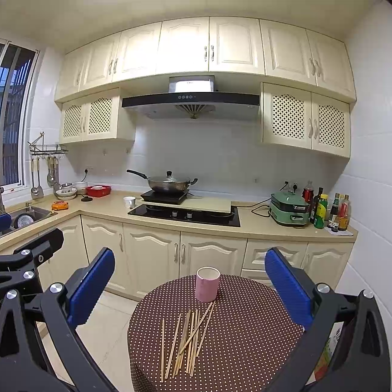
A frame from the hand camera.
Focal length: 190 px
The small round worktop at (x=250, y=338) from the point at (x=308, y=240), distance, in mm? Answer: roughly 793 millimeters
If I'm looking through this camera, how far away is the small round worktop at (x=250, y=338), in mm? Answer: roughly 420 millimeters
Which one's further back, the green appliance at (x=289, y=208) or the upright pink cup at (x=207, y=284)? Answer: the green appliance
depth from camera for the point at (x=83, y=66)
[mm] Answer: roughly 1130 millimeters
